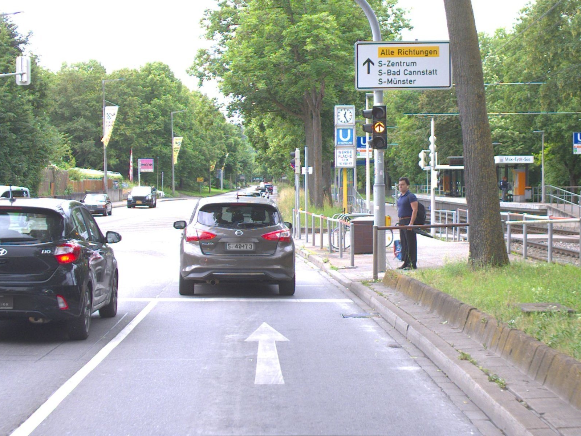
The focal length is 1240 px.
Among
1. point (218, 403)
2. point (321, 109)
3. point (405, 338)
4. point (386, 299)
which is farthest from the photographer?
point (321, 109)

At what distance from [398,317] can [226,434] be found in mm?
7395

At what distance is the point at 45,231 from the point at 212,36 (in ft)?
166

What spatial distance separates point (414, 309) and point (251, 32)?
117 feet

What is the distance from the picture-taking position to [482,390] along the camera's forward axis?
9194mm

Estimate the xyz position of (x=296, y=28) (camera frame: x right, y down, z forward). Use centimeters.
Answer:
(25, -799, 5281)

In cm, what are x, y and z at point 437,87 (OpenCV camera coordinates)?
(274, -241, 2312)

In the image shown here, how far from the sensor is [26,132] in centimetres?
6771

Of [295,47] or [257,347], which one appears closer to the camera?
[257,347]

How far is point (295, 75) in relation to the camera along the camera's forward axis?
48907mm

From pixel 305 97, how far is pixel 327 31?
1376cm

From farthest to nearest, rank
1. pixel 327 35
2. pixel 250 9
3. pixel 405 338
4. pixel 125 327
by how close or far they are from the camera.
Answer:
1. pixel 250 9
2. pixel 327 35
3. pixel 125 327
4. pixel 405 338

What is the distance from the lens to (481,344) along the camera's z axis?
1166cm

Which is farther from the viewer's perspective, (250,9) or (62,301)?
(250,9)

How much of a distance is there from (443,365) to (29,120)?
6281cm

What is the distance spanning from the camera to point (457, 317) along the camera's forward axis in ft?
43.9

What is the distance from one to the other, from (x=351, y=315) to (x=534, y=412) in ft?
26.8

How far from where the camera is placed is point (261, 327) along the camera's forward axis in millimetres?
14516

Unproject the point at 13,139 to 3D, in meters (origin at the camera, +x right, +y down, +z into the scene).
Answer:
(-15.12, -4.24, 67.92)

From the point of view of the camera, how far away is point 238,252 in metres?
17.9

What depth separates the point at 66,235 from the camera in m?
12.8

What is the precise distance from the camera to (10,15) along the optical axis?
68.5m
